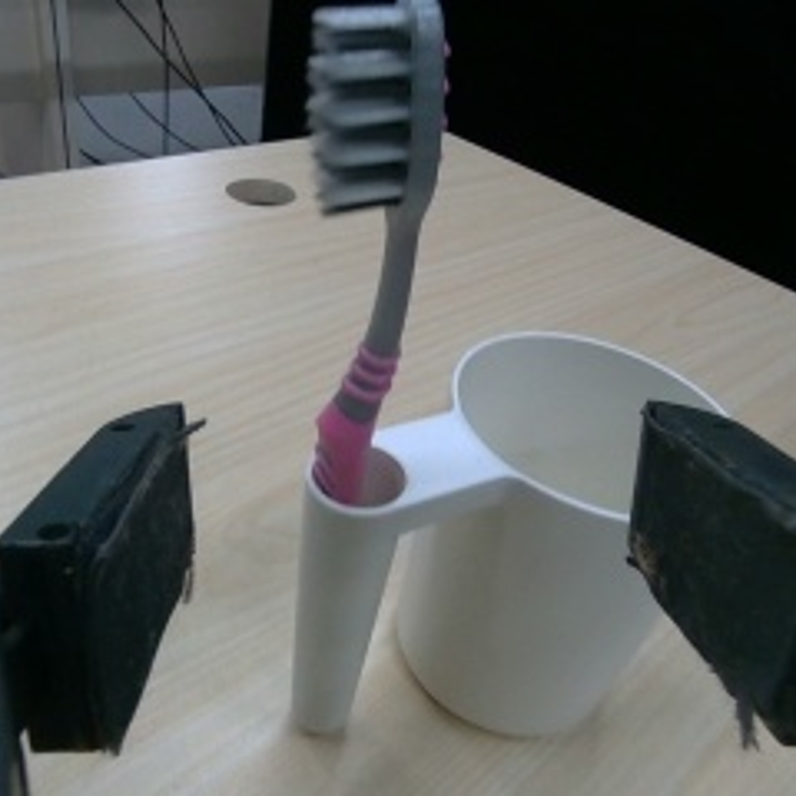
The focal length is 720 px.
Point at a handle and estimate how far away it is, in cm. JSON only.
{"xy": [439, 475], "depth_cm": 15.4}
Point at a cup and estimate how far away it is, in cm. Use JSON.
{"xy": [502, 475], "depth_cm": 15.7}
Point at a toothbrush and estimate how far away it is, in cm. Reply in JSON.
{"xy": [379, 41], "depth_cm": 9.4}
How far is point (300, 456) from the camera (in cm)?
29.8
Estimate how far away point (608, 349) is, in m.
0.207
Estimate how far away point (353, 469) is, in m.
0.139
